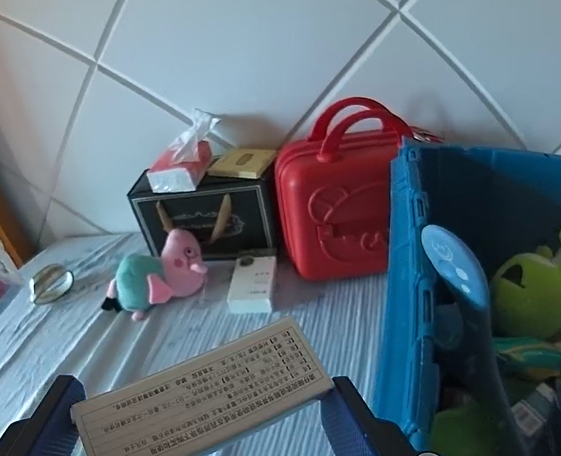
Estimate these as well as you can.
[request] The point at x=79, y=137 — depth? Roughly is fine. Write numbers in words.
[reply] Eight hundred thirty-two millimetres.
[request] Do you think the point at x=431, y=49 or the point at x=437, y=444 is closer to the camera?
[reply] The point at x=437, y=444.
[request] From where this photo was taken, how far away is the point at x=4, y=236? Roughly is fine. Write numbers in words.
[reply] Nine hundred fourteen millimetres.
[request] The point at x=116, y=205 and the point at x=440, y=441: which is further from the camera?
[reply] The point at x=116, y=205.
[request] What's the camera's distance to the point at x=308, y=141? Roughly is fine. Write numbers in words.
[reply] Six hundred sixty-one millimetres.
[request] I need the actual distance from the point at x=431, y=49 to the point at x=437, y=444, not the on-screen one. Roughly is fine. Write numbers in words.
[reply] Six hundred nineteen millimetres.
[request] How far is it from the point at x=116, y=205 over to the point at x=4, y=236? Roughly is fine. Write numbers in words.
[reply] Three hundred fifty-eight millimetres.
